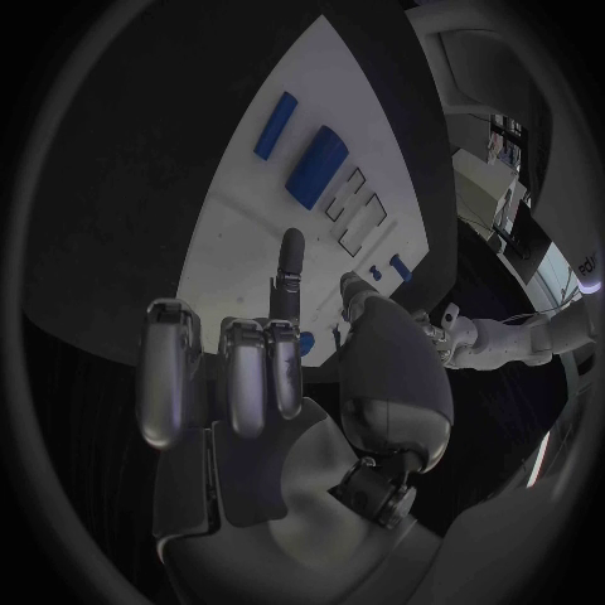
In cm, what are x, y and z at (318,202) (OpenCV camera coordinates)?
(2.3, -9.1, 18.0)

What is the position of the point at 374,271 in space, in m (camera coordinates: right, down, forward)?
(0.127, -0.041, 0.263)

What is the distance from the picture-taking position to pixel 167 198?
0.123 meters

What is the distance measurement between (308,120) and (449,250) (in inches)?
18.66

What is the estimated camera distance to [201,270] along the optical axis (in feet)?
0.551

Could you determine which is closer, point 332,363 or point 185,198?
point 185,198

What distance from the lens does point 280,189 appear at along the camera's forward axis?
158mm

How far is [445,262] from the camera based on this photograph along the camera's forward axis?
0.390 meters

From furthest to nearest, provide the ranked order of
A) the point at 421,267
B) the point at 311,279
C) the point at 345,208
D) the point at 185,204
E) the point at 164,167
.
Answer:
the point at 421,267, the point at 311,279, the point at 345,208, the point at 185,204, the point at 164,167

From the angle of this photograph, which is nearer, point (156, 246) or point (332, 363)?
point (156, 246)

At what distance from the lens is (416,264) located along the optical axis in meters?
0.327

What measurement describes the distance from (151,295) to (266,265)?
0.511ft

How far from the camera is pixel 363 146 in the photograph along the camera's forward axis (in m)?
0.153

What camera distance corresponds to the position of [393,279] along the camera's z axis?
0.323 m

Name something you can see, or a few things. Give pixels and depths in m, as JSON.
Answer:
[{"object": "bar", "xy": [276, 122], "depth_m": 0.108}, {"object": "cylinder", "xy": [318, 164], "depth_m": 0.129}]

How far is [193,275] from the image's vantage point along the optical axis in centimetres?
16.7

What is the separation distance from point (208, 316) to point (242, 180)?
0.159m

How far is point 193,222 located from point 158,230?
0.041m
